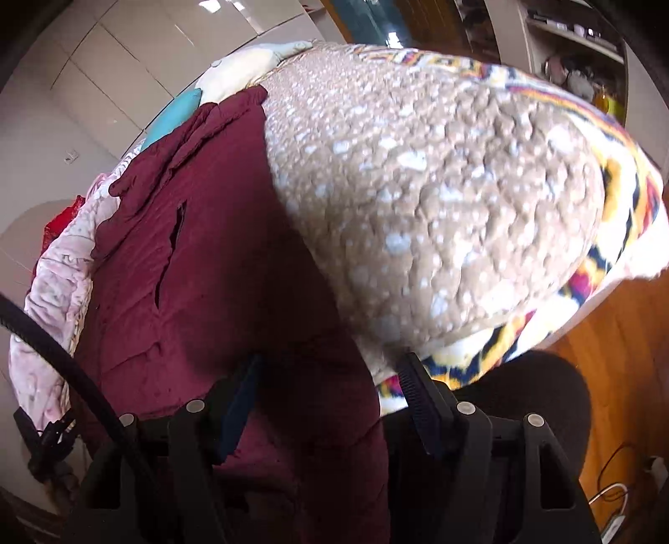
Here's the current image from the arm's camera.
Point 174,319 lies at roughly 16 cm from the camera.
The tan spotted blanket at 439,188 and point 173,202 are 28 cm apart.
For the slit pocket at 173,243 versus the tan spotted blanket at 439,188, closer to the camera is the tan spotted blanket.
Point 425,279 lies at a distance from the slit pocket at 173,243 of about 21 cm.
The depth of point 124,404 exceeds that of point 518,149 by 5 cm.
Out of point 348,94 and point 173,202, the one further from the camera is point 173,202.
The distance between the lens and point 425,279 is 11 cm.
